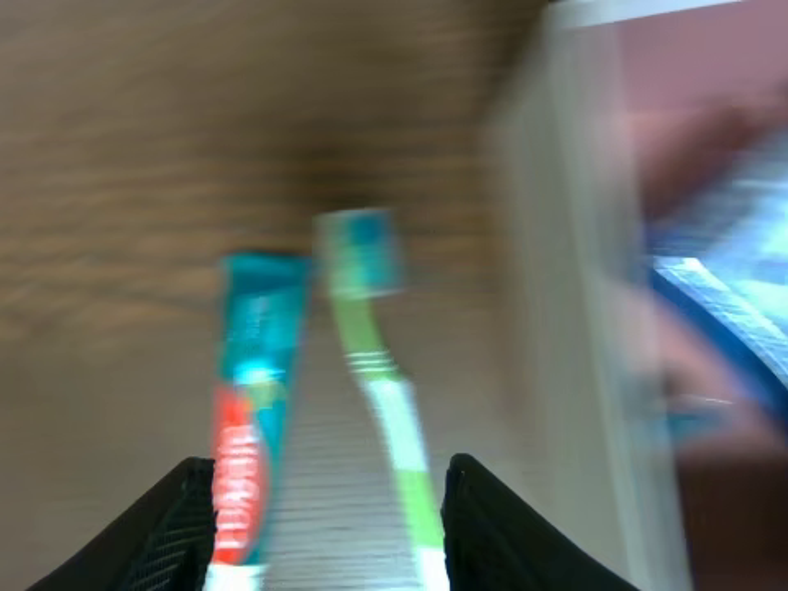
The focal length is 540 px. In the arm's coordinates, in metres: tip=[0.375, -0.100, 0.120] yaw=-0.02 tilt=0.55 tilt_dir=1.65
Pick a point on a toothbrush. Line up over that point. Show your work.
Toothbrush: pixel (357, 238)
Where the gripper would land: (331, 405)
Offset right in the picture ≈ 0.011 m
Offset up in the picture ≈ 0.070 m
Picture right, in the arm's axes = (cos(yaw), sin(yaw)) = (cos(-0.02), sin(-0.02)) = (1.000, -0.020)
Picture up, in the arm's axes = (-sin(yaw), cos(yaw)) = (0.020, 1.000)
Move = offset right · picture right + offset up · picture up = 0.011 · (1.000, -0.020) + 0.070 · (0.020, 1.000) = (0.012, 0.070) m
Target = tip + move = (0.375, -0.100) + (0.012, 0.070) = (0.387, -0.030) m
Distance to move = √(0.012² + 0.070²) = 0.071 m
Already lined up (within 0.02 m)? 0.071 ≥ 0.02, so no
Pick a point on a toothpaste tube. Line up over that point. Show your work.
Toothpaste tube: pixel (266, 276)
Where the gripper would land: (331, 405)
Offset right in the picture ≈ -0.029 m
Offset up in the picture ≈ 0.054 m
Picture right, in the arm's axes = (cos(yaw), sin(yaw)) = (cos(-0.02), sin(-0.02)) = (1.000, -0.020)
Picture up, in the arm's axes = (-sin(yaw), cos(yaw)) = (0.020, 1.000)
Move = offset right · picture right + offset up · picture up = -0.029 · (1.000, -0.020) + 0.054 · (0.020, 1.000) = (-0.028, 0.055) m
Target = tip + move = (0.375, -0.100) + (-0.028, 0.055) = (0.347, -0.045) m
Distance to move = √((-0.028)² + 0.055²) = 0.062 m
Already lined up (within 0.02 m)? 0.062 ≥ 0.02, so no
